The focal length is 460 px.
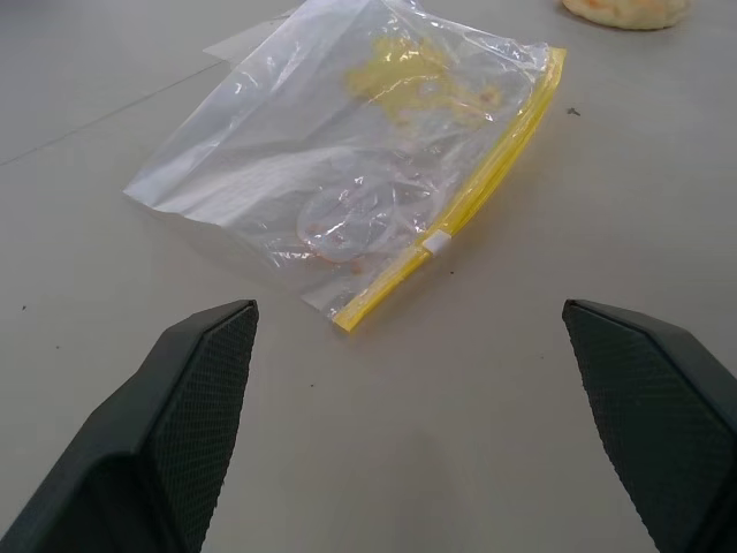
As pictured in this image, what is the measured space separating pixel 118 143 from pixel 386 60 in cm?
16.0

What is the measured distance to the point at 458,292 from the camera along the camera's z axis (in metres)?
0.176

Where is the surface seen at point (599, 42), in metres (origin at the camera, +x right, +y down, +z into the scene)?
(0.164, -0.170, 0.317)

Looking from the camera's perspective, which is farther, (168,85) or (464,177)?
(168,85)

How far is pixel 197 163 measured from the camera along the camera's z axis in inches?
8.91

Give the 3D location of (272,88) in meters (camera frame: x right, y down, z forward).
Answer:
(-0.056, -0.115, 0.266)

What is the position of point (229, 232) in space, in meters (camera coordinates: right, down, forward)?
(-0.059, -0.022, 0.195)

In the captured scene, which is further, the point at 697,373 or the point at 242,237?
the point at 242,237

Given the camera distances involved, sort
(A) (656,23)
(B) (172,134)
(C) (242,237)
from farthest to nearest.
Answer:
(A) (656,23)
(B) (172,134)
(C) (242,237)

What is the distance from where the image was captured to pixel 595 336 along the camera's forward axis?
89 mm

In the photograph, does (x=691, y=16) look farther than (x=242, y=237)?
Yes

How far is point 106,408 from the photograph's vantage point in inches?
2.42

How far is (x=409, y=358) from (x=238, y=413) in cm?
7.8

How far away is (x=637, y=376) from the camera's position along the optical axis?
2.96 inches

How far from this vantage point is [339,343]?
0.161 meters

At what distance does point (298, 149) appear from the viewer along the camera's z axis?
0.753 ft

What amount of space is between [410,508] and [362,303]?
0.236ft

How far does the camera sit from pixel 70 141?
0.796 feet

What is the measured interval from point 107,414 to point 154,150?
20.9 centimetres

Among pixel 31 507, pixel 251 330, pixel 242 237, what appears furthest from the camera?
pixel 242 237

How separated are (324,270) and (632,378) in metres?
0.124

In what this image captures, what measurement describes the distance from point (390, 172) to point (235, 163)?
77 millimetres

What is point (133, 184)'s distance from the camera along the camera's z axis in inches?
8.59
